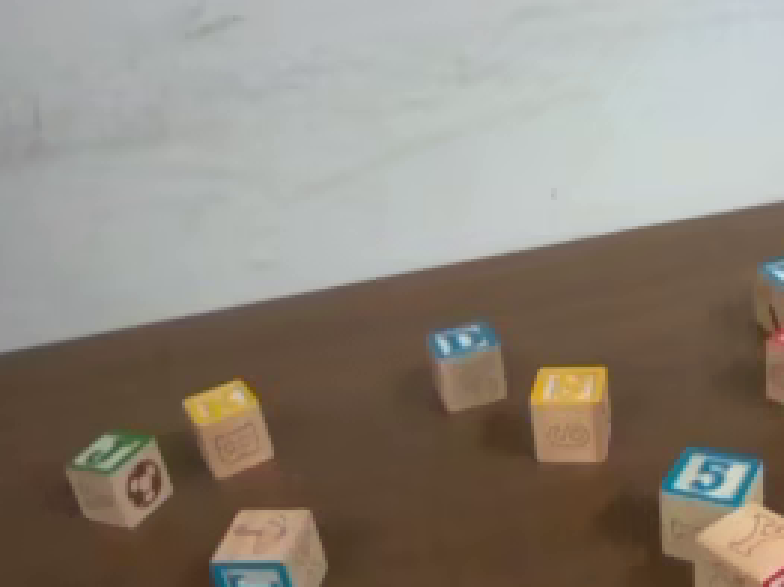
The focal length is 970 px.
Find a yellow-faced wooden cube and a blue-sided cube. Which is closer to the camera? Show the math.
Yellow-faced wooden cube: at (573, 385), depth ≈ 41.9 cm
Blue-sided cube: at (713, 481), depth ≈ 35.0 cm
Comparison: 35.0 < 41.9
Closer: blue-sided cube
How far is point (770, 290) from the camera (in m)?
0.48
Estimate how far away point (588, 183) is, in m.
0.62
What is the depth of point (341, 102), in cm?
57.5
